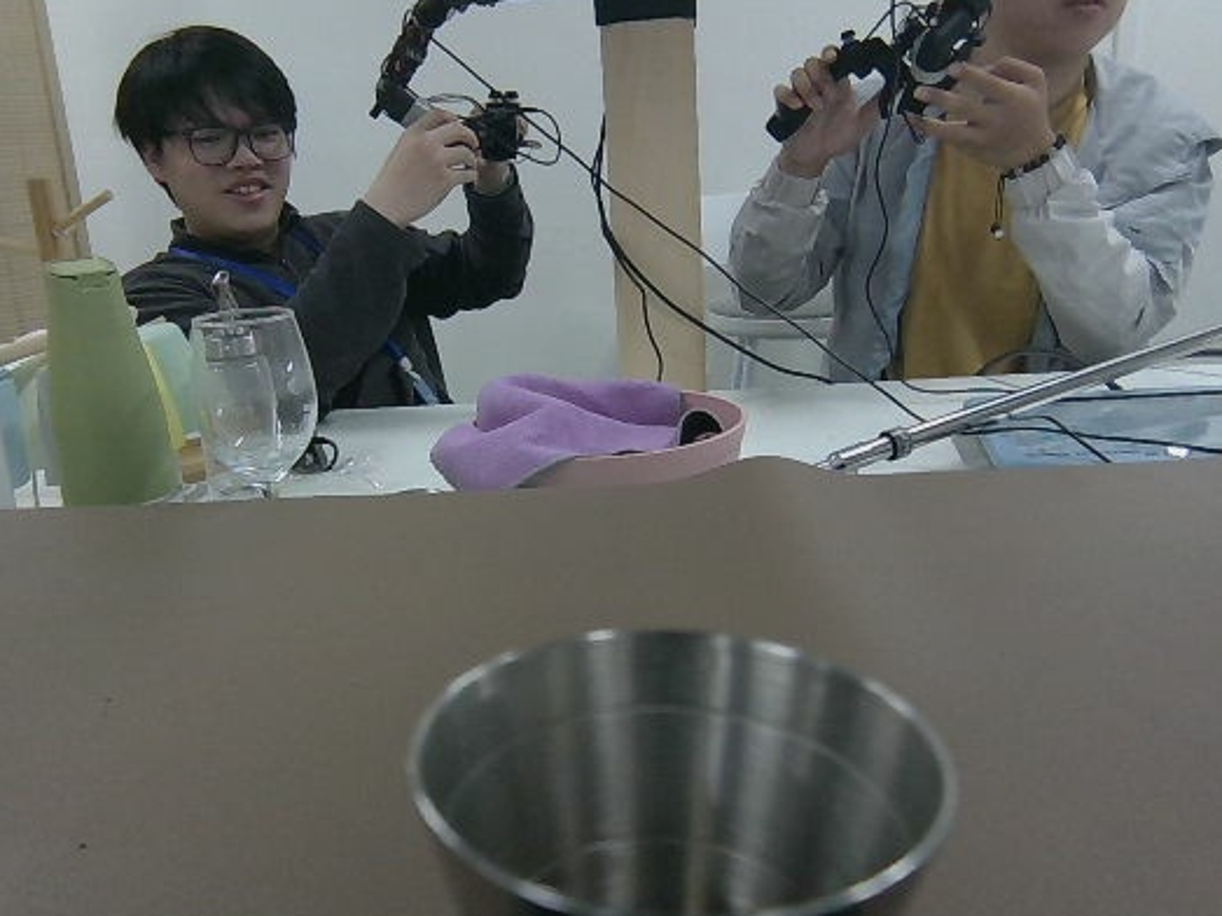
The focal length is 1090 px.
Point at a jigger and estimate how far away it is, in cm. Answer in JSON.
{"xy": [683, 823], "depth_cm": 22.4}
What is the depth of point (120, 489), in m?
0.672
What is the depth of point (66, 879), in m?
0.289
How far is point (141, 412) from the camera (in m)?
0.672
